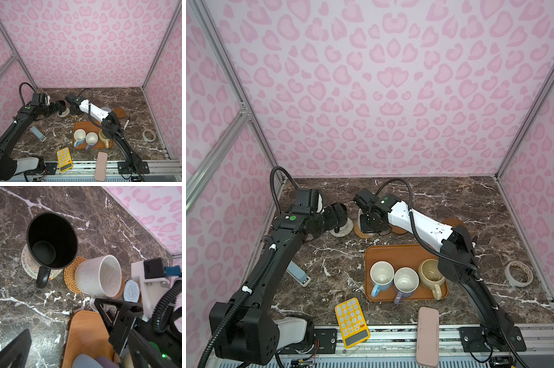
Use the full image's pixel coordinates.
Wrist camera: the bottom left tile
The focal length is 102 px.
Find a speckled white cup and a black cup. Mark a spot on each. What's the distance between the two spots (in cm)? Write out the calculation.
Speckled white cup: pixel (98, 275), depth: about 20.8 cm
Black cup: pixel (52, 239), depth: about 24.2 cm
Offset across the image: about 13.2 cm
Depth offset = 24.2 - 20.8 = 3.4 cm
Straight-line distance = sqrt(offset across the image^2 + depth offset^2) = sqrt(13.2^2 + 3.4^2) = 13.6 cm
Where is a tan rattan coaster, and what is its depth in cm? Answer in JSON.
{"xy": [69, 277], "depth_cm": 29.5}
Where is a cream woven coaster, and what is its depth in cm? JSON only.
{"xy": [28, 264], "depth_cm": 24.0}
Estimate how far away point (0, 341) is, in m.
0.217
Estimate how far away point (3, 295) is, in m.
0.221
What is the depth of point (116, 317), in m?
0.175
